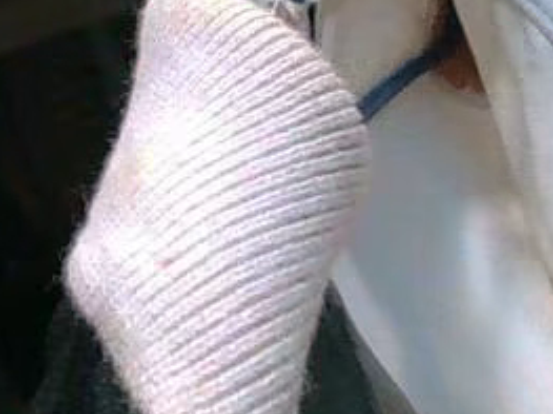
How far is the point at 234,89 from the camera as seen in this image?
64 millimetres

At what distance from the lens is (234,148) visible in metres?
0.062

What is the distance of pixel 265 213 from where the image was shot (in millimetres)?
61

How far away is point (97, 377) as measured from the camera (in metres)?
0.060

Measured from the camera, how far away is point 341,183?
0.213 ft

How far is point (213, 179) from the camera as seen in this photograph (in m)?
0.061

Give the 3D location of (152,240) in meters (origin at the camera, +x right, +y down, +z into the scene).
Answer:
(-0.009, 0.002, 0.060)

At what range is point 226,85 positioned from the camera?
0.064m

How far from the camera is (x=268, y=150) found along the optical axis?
0.062m

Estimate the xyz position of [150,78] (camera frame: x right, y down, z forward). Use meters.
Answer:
(-0.010, -0.010, 0.068)

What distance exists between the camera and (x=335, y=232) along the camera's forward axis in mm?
64

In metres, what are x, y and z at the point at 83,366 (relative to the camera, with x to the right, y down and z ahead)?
(-0.014, 0.012, 0.061)
